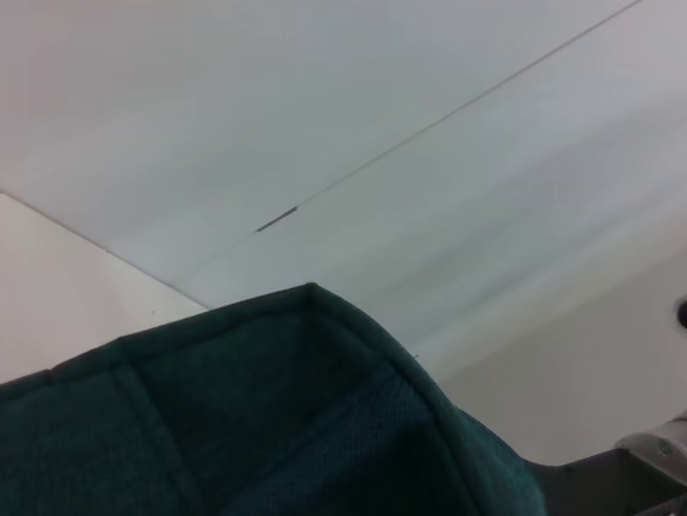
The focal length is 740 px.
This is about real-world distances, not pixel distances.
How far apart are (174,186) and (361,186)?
205 mm

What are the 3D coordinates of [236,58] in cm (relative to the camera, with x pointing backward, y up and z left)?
(-49.3, 13.2, 7.0)

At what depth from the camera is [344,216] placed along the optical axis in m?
0.759

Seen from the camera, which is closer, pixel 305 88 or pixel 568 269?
pixel 305 88

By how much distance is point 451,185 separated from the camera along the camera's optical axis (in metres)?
0.813

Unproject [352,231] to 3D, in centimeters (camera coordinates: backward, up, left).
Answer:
(-79.8, 2.9, -0.9)

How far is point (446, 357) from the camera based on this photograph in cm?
148.5

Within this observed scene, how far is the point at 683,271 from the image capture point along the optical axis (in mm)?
1641

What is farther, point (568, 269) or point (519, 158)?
point (568, 269)

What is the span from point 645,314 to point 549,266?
49.1 centimetres

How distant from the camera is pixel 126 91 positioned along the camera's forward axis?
18.63 inches

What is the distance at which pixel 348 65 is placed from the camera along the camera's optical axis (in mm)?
553

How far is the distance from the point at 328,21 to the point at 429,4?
81mm

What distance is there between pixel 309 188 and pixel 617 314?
1162mm

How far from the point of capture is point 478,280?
3.755 ft

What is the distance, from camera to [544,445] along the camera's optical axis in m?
1.613

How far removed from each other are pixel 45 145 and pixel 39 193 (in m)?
0.050

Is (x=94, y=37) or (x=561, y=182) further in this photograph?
(x=561, y=182)

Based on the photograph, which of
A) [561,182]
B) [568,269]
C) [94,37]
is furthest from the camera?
[568,269]

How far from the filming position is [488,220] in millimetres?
950

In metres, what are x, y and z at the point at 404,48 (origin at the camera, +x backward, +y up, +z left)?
(-0.567, 0.159, -0.046)

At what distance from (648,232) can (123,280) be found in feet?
3.438

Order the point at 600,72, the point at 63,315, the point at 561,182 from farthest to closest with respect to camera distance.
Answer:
the point at 561,182, the point at 600,72, the point at 63,315
